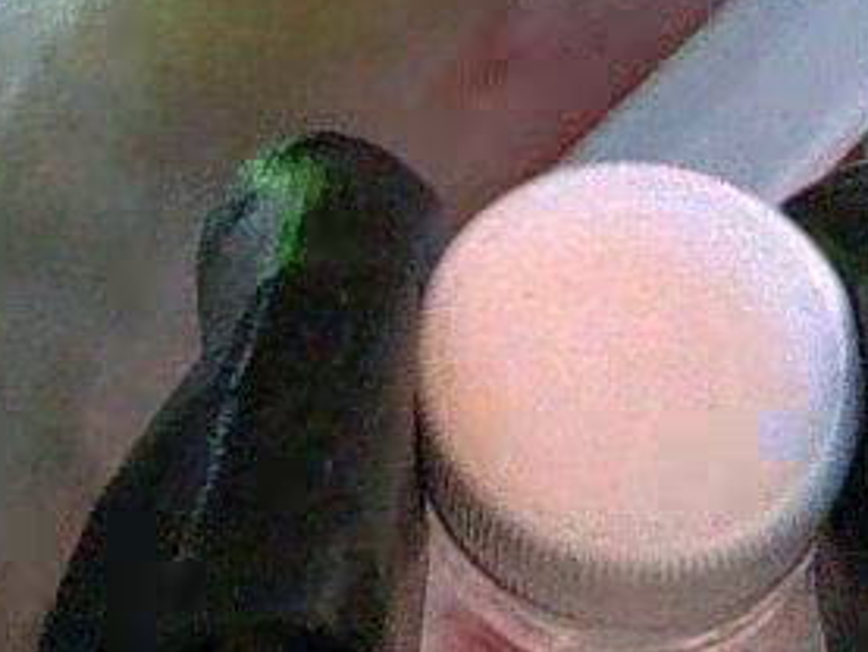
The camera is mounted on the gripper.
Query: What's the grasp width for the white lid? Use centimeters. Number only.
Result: 2.6
